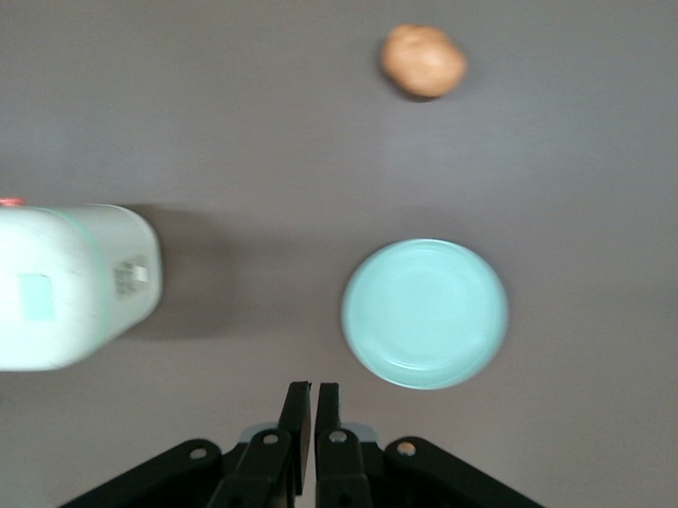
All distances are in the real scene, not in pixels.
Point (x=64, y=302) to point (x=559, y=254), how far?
0.56 metres.
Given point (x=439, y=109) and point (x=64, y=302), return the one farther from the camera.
Point (x=439, y=109).
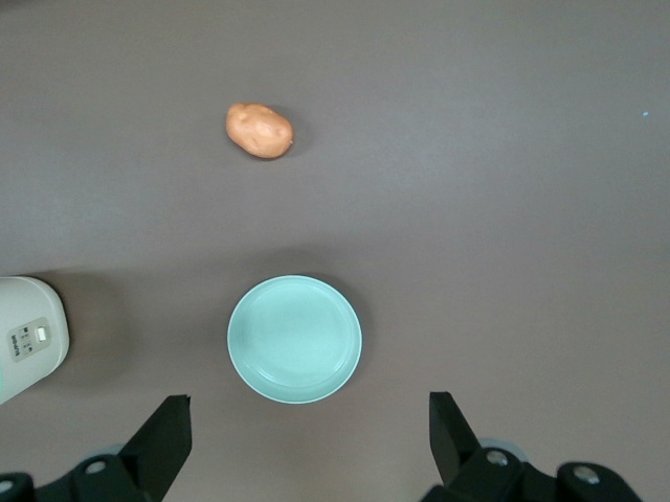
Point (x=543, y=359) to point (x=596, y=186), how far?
0.27 metres.
